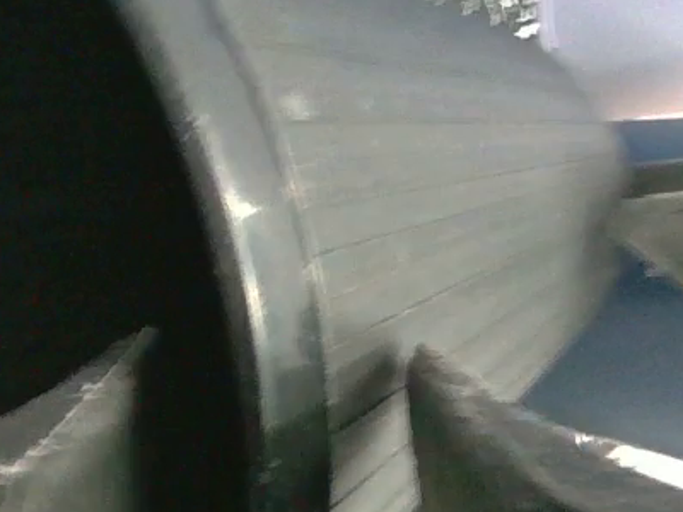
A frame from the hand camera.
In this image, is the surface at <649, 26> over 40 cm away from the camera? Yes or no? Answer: Yes.
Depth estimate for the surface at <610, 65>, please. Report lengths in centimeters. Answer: About 61.8 cm.
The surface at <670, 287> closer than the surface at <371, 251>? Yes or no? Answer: No.
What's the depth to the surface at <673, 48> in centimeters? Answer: About 58.5 cm.
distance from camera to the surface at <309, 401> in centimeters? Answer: About 11.4 cm.
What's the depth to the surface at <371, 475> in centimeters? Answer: About 14.1 cm.
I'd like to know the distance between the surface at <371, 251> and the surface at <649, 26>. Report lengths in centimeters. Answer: About 53.4 cm.
